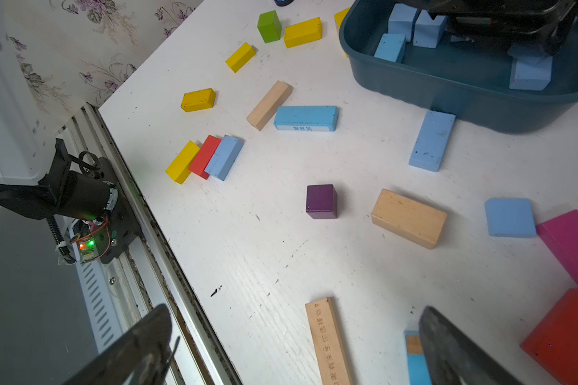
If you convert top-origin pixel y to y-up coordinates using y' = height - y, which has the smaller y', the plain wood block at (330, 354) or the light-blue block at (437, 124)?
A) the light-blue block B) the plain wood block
B
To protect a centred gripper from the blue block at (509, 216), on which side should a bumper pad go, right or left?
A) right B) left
A
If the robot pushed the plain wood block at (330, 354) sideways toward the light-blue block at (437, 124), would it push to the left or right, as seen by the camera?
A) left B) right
B
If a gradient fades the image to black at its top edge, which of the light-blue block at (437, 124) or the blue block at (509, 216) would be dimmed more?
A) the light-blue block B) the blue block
A
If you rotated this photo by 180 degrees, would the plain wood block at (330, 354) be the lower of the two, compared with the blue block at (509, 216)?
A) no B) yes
A
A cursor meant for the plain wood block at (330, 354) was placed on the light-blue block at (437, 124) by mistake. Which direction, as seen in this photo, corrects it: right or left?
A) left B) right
A
